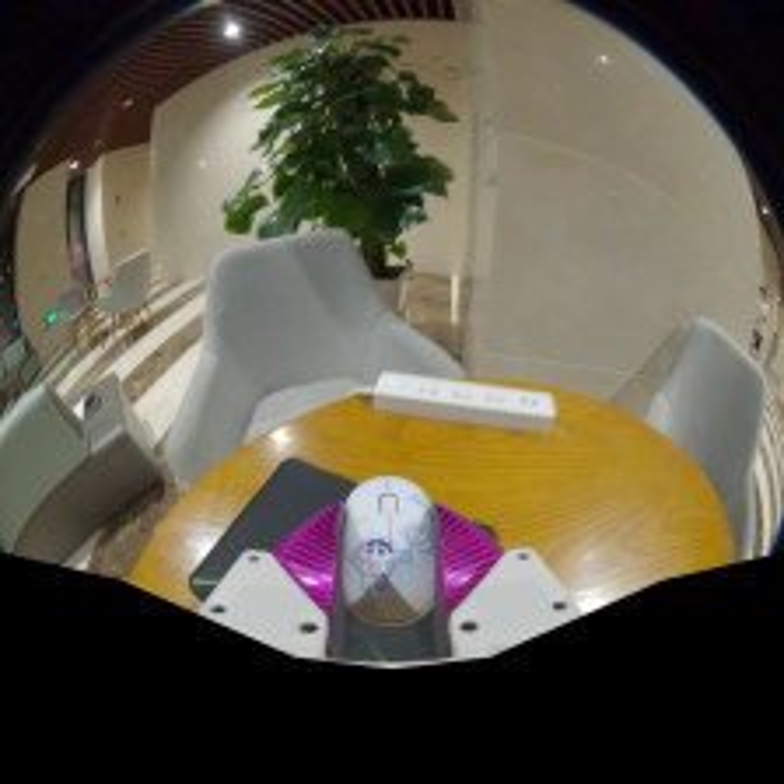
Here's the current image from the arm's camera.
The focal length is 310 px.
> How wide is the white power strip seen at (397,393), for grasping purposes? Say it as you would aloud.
five centimetres
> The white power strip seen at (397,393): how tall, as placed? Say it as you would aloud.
three centimetres
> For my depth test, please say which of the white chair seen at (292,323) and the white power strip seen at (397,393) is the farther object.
the white chair
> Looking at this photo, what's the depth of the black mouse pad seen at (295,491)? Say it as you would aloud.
thirty centimetres
